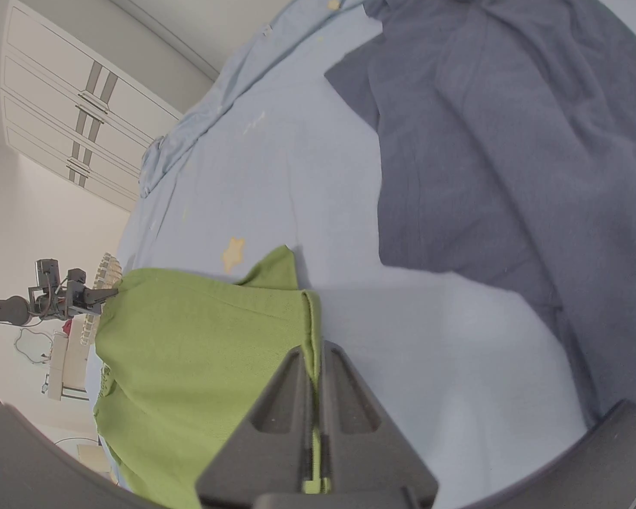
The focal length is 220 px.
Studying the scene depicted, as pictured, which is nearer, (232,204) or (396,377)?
(396,377)

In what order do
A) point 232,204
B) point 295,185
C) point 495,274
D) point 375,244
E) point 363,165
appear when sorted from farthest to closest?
point 232,204 → point 295,185 → point 363,165 → point 375,244 → point 495,274

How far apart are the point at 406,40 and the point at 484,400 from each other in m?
0.282

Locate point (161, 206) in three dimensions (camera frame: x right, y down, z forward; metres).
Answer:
(-0.421, -0.122, 0.509)

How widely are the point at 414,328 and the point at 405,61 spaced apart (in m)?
0.207

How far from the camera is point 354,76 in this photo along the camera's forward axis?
0.193m

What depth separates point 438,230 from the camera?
0.327 ft

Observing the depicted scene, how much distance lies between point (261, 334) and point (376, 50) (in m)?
0.290

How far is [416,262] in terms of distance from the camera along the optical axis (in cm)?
10.7

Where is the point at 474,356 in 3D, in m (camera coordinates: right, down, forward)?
(0.068, 0.046, 0.082)

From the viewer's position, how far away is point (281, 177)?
0.210 metres

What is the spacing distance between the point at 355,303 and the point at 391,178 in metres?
0.077

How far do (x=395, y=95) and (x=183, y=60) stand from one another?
1.737 metres

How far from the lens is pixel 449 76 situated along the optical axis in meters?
0.114

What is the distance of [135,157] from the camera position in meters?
1.230

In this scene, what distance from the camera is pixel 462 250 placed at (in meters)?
0.091

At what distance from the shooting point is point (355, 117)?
179 mm

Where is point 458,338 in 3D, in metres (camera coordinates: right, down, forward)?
(0.063, 0.038, 0.088)

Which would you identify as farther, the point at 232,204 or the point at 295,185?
the point at 232,204

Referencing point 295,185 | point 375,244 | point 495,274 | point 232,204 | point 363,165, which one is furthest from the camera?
point 232,204

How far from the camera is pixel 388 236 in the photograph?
0.381 feet

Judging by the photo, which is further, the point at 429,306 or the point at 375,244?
the point at 375,244

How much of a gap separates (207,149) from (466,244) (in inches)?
20.38
